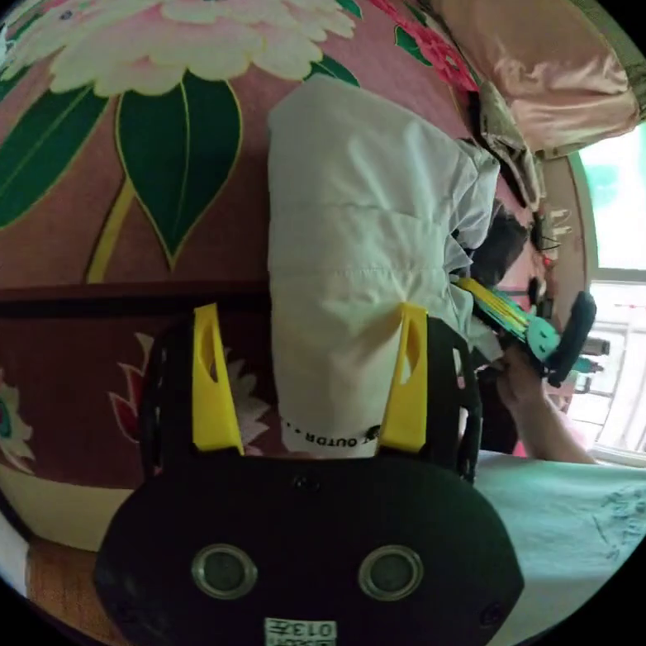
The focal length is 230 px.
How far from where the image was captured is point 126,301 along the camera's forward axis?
148mm

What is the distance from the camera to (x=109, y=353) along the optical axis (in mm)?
143

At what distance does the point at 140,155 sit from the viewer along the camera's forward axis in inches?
5.27

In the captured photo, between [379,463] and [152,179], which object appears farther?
[152,179]

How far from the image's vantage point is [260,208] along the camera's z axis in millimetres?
195

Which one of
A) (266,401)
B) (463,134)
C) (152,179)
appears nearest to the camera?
(152,179)

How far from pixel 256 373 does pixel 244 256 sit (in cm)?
10.9

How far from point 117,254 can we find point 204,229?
3.13 inches

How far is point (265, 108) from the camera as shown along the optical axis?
18.3 cm

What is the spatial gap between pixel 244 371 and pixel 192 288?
0.286ft

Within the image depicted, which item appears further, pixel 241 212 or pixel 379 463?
pixel 241 212

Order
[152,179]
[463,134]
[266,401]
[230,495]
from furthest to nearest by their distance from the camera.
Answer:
[463,134]
[266,401]
[152,179]
[230,495]

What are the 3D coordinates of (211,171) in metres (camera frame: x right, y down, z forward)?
(-0.101, -0.137, 0.169)

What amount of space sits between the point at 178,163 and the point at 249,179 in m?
0.070

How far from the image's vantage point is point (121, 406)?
5.95 inches

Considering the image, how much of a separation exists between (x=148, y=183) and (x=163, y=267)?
0.260ft

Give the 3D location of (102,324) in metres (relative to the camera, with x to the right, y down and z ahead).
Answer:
(-0.180, 0.005, 0.138)

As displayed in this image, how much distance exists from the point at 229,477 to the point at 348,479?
29mm

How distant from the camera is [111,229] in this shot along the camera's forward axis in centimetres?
13.4

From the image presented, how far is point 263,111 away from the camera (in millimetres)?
183

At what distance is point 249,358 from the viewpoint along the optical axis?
0.678 ft

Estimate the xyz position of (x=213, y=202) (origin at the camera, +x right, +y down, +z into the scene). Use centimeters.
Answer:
(-9.6, -10.5, 17.4)

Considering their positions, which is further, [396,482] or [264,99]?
[264,99]
